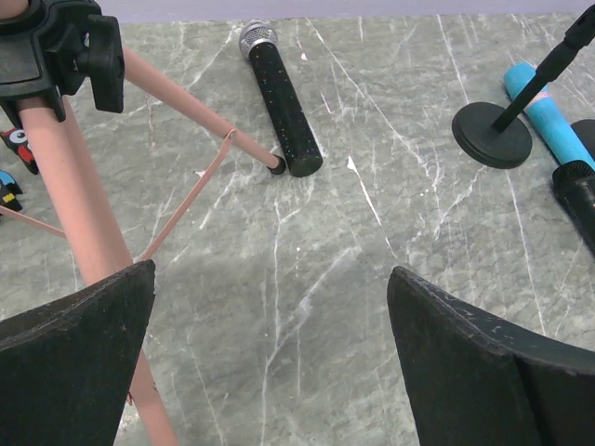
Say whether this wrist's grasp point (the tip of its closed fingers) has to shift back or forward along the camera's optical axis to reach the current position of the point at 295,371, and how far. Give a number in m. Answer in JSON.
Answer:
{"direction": "forward", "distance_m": 0.207}

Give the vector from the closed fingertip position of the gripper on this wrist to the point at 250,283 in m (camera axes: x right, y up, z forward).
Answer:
(-0.035, -0.041, 0.241)

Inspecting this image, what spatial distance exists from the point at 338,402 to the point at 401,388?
2.38 inches

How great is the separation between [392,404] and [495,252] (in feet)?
0.716

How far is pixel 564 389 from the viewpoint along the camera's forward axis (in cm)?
5.6

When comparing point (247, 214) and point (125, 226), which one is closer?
point (125, 226)

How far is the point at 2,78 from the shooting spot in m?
0.131

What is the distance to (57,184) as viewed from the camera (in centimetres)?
15.1

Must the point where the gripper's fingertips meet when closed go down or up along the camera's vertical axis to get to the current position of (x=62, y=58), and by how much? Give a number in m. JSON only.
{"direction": "up", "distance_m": 0.079}

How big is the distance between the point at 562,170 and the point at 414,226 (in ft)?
0.708

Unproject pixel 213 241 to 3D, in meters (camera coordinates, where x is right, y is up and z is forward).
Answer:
(-0.085, -0.018, 0.405)

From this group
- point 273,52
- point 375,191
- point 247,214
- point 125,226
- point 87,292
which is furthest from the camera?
point 273,52

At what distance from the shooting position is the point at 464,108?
56.0cm

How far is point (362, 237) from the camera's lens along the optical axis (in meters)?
0.440

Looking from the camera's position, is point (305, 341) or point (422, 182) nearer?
point (305, 341)

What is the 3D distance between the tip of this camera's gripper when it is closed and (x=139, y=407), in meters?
0.122

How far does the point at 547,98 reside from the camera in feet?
1.865

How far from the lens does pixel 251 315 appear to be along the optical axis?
0.374m

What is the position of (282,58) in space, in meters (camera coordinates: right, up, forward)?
(-0.022, 0.232, 0.565)

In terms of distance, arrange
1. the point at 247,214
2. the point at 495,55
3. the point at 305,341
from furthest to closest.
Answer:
the point at 495,55 > the point at 247,214 > the point at 305,341

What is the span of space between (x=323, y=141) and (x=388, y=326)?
0.770 feet

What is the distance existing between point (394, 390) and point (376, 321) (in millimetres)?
65

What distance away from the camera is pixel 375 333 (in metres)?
0.388

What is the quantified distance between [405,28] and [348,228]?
40.7 cm

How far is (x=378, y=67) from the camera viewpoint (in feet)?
1.950

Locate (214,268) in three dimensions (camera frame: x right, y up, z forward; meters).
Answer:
(-0.081, -0.044, 0.391)

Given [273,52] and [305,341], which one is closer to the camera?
[305,341]
